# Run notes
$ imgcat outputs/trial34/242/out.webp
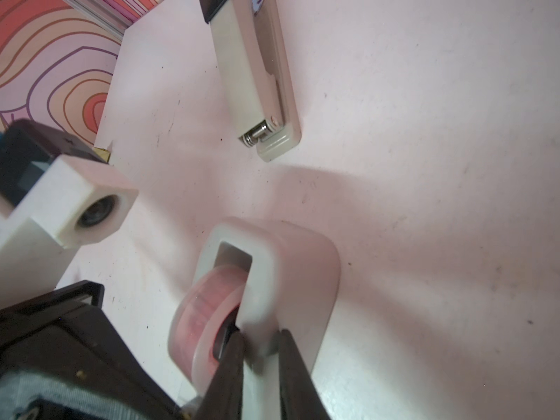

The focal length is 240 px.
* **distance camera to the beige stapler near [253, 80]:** 5.6 inches
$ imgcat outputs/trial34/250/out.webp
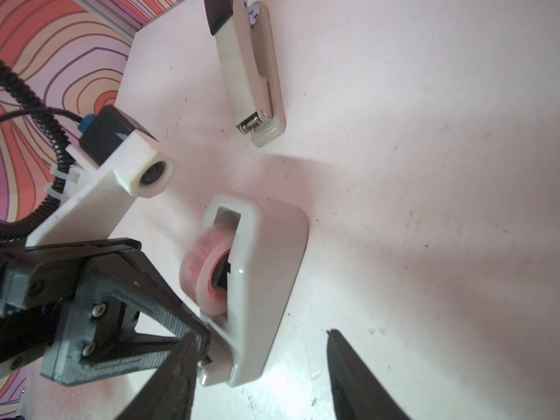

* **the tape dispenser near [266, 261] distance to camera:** 5.7 inches
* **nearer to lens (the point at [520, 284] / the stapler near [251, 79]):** The point at [520, 284]
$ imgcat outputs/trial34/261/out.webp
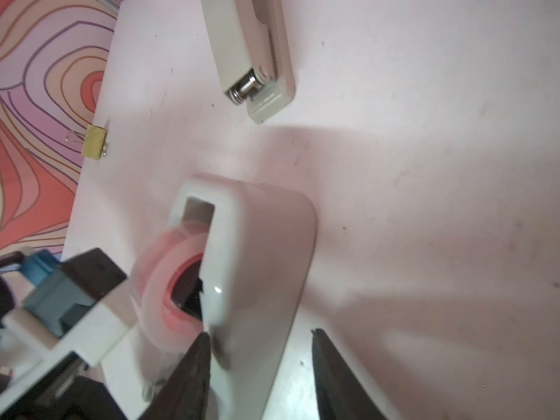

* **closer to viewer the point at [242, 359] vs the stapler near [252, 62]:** The point at [242, 359]
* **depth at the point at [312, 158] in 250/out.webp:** 6.9 inches
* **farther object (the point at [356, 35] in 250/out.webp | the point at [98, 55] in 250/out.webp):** The point at [98, 55] in 250/out.webp
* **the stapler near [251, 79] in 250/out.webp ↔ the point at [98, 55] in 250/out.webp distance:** 22.7 inches
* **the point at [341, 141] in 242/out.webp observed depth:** 5.4 inches
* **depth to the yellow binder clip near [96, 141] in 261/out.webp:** 15.0 inches
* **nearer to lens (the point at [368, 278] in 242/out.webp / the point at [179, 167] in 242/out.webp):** The point at [368, 278] in 242/out.webp
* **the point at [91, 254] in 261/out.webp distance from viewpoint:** 5.0 inches
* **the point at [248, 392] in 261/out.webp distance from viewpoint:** 4.2 inches
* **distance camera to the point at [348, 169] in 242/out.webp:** 5.2 inches
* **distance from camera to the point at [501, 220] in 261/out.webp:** 3.1 inches
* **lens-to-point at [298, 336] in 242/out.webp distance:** 4.5 inches
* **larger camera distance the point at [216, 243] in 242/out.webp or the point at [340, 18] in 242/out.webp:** The point at [340, 18] in 242/out.webp
